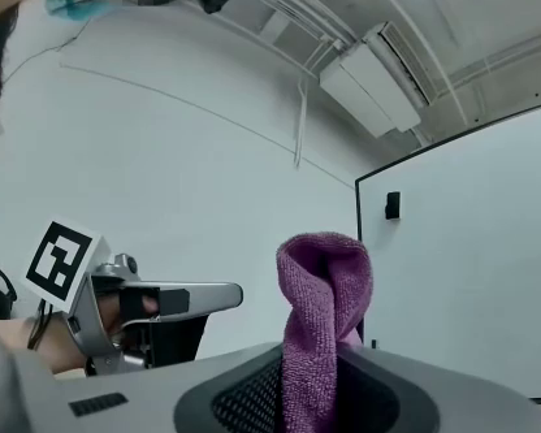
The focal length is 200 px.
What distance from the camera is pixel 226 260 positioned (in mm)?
941

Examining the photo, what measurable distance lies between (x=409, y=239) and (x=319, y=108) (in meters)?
1.81

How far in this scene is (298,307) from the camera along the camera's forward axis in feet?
0.27

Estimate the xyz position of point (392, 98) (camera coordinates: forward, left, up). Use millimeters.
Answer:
(1479, -1030, 1131)

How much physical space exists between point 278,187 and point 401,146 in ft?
7.88

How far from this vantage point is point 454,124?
1.97 metres

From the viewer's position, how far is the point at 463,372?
27.2 centimetres

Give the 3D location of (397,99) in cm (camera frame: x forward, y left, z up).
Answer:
(147.0, -108.1, 112.7)

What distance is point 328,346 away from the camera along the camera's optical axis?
0.220 ft

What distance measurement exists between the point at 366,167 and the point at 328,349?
232.3 cm

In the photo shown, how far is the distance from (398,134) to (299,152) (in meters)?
1.97

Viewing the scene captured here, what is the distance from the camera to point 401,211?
648 mm

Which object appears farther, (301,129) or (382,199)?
(301,129)

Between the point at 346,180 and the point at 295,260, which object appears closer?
the point at 295,260

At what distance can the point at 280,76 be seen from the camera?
1.73 m

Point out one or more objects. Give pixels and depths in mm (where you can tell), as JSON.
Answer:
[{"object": "cloth", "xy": [315, 351], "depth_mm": 66}, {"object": "whiteboard", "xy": [526, 260]}]

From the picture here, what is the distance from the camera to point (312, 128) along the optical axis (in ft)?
5.69

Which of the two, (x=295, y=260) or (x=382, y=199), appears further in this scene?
(x=382, y=199)
